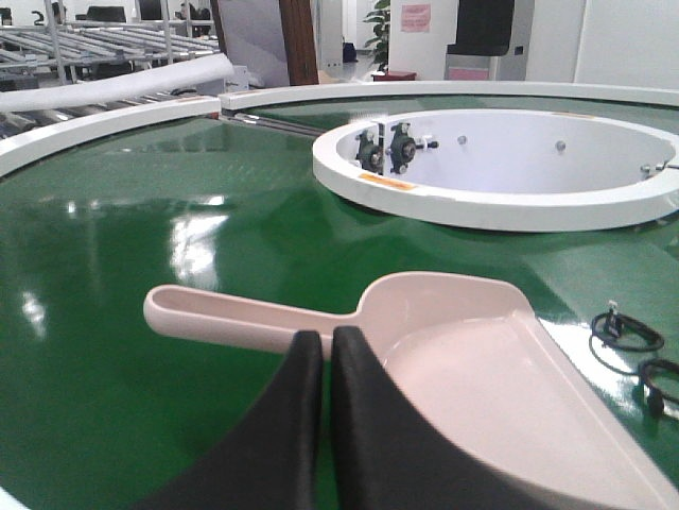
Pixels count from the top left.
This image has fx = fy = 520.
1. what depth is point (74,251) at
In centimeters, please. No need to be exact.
58 cm
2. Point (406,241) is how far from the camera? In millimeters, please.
586 mm
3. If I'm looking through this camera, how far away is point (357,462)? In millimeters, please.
76 mm
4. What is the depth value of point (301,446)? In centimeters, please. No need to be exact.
7 cm
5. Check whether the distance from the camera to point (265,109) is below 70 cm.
no
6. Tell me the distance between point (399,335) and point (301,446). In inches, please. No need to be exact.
13 in
